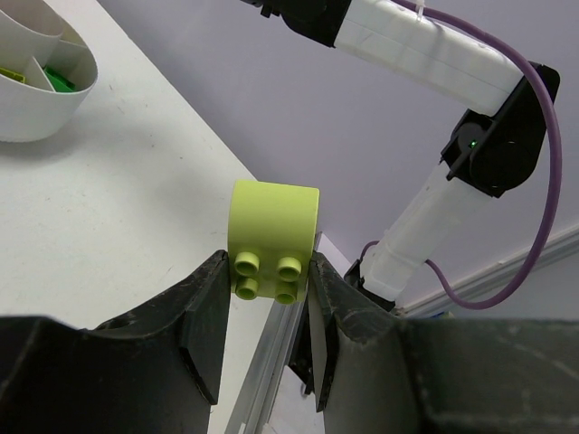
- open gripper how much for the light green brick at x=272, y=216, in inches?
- About 1.2 inches.
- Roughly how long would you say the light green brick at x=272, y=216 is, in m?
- Roughly 0.047 metres.
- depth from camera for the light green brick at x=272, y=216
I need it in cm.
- 12.9 centimetres.
